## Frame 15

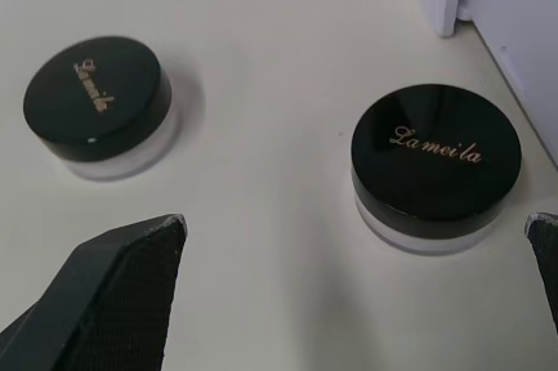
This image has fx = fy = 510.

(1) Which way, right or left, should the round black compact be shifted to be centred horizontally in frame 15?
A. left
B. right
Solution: A. left
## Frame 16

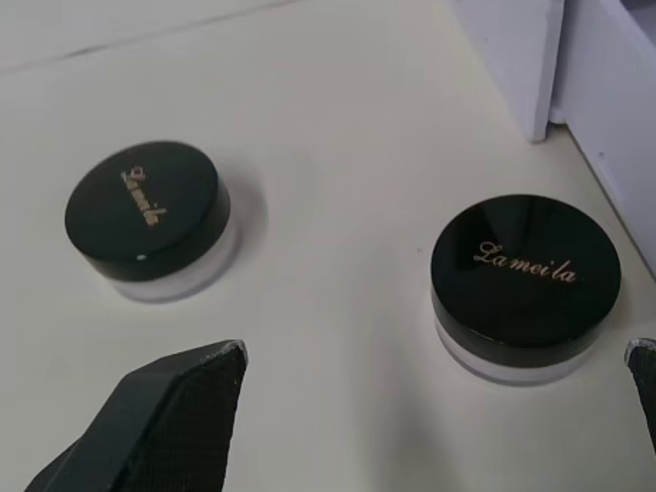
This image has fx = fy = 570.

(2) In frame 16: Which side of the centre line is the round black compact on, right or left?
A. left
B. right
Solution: B. right
